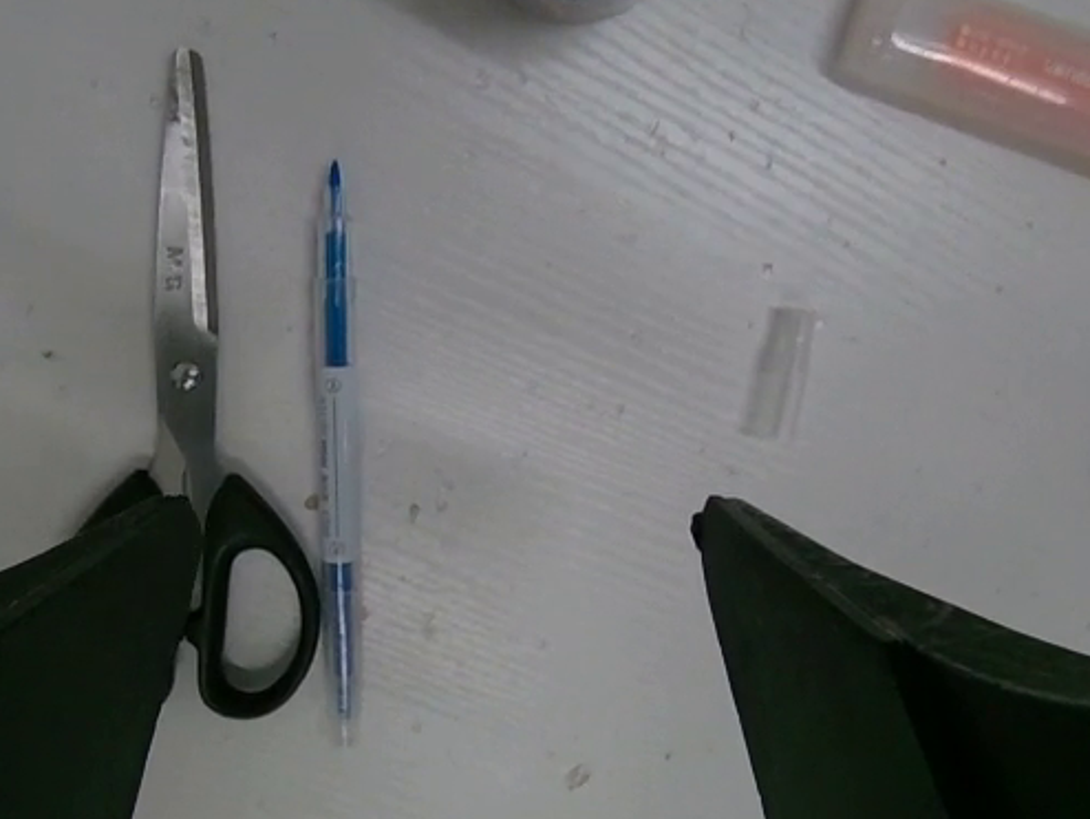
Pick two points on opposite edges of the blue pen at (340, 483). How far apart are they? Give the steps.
True size ≈ 14.9 cm
Opposite edges: (334, 162), (345, 744)
Apparent size = √((345 - 334)² + (744 - 162)²) = 582 px
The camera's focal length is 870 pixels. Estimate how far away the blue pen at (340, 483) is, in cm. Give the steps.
Depth = focal length × true size / apparent size = 870 × 14.9 / 582 = 22.3 cm
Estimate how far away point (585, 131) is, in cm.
20.1
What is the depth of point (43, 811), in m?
0.095
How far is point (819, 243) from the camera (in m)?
0.213
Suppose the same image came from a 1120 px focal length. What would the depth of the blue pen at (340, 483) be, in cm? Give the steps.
Depth = focal length × true size / apparent size = 1120 × 14.9 / 582 = 28.7 cm
